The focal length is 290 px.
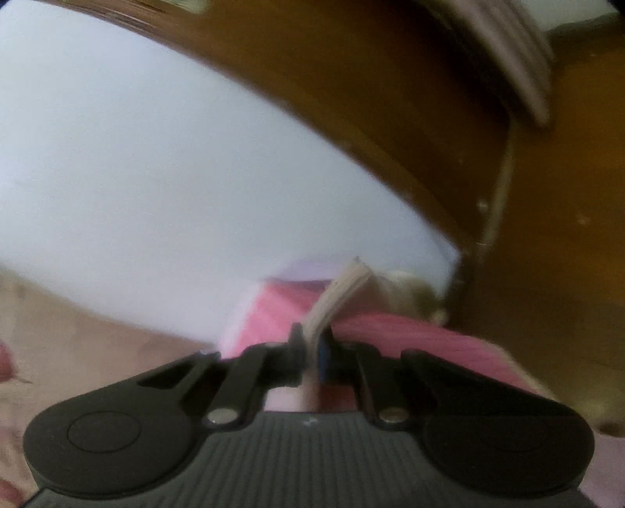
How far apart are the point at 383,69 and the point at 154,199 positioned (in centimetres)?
50.1

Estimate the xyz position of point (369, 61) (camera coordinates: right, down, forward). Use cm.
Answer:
(11.5, -40.4, 47.9)

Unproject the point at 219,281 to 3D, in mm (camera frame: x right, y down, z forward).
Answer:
(-144, 30, 434)

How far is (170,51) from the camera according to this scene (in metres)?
0.35

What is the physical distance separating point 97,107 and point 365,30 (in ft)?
1.75

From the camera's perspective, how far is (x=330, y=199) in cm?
49.3

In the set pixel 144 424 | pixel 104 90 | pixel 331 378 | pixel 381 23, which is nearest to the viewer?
pixel 144 424

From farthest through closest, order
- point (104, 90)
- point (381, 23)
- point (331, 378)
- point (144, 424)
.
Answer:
point (381, 23) → point (104, 90) → point (331, 378) → point (144, 424)

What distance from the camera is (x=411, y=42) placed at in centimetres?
50.9

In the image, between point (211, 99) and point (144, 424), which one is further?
point (211, 99)

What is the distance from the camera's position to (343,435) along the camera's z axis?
0.05 metres

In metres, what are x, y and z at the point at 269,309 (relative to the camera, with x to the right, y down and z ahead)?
(-0.053, 0.058, 0.350)

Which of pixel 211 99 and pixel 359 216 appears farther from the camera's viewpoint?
pixel 359 216

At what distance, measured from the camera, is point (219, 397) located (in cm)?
6.2

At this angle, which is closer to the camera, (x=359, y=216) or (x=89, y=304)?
(x=89, y=304)

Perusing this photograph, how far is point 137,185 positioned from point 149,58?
0.745 ft

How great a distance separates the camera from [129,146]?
1.170 ft

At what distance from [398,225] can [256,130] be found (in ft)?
1.05

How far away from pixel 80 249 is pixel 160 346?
0.20 metres

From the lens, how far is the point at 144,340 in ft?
1.28

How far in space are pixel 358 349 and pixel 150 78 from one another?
0.50 metres

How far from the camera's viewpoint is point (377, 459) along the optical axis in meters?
0.04

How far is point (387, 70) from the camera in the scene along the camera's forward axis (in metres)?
0.49
